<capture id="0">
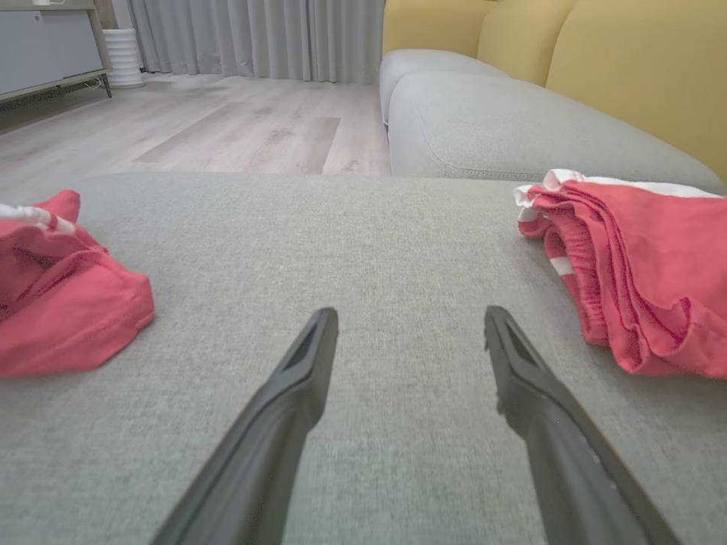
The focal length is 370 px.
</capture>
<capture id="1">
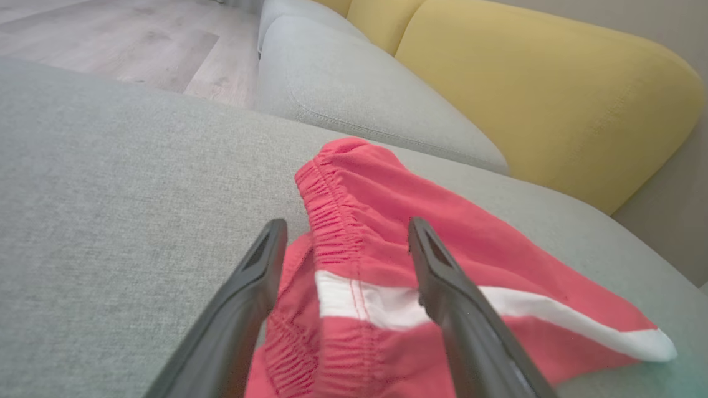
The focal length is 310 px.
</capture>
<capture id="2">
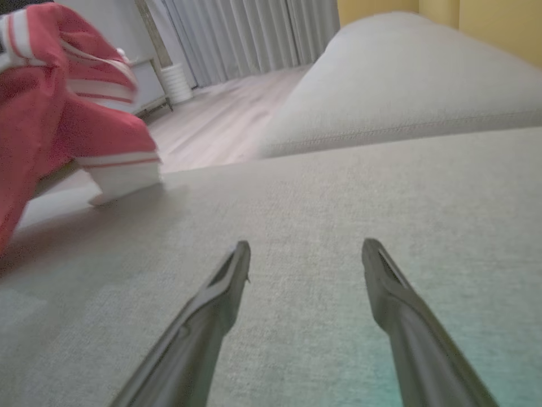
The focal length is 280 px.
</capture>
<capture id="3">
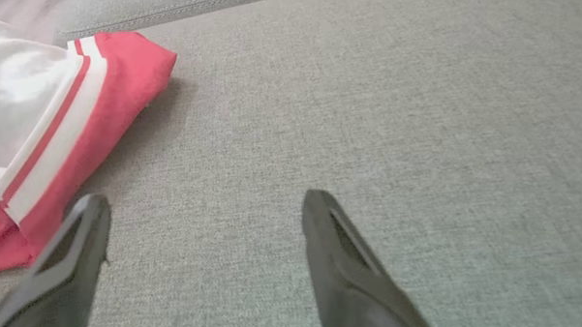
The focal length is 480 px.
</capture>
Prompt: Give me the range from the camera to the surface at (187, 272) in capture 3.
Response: 17.3 centimeters

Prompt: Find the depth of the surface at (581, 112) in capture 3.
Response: 22.0 centimeters

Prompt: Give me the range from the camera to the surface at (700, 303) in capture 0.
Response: 14.9 centimeters

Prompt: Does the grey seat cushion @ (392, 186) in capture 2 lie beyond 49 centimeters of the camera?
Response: nope

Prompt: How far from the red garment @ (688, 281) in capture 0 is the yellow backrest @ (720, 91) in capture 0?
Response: 80.5 centimeters

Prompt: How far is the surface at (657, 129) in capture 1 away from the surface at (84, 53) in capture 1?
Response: 177.2 centimeters

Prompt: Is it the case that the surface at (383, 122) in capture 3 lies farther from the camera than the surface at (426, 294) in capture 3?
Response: yep

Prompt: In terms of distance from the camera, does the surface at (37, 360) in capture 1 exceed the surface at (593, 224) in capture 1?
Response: nope

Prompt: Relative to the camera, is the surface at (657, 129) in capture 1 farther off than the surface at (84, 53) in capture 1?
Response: nope

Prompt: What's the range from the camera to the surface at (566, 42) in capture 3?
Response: 26.6 centimeters

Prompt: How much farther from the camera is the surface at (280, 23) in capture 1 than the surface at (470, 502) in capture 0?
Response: 102.3 centimeters

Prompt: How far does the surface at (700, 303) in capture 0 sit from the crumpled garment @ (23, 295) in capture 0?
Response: 30.4 centimeters

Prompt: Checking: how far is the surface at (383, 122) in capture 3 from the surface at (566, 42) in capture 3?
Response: 11.1 centimeters

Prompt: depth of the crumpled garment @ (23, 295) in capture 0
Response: 17.6 centimeters

